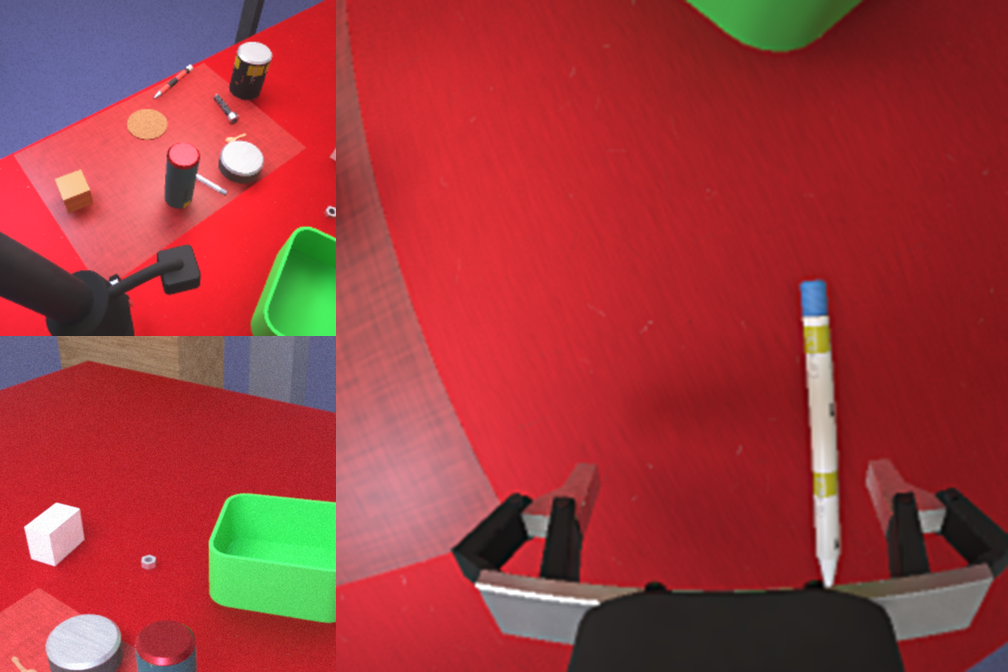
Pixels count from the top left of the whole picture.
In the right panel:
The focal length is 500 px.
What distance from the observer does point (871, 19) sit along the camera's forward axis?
0.636ft

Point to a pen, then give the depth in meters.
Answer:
(822,424), 0.192 meters

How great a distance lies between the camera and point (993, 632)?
0.697ft

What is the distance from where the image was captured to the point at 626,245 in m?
0.197

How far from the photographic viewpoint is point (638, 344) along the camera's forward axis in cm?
19.9

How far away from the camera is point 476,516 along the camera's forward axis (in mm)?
201

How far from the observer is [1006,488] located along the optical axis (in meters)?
0.207

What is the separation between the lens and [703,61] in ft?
0.636

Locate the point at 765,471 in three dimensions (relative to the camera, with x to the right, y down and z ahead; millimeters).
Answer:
(38, 58, 203)

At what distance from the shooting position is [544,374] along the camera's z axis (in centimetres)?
19.9

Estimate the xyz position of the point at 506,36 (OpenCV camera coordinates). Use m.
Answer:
(-0.079, -0.134, 0.191)
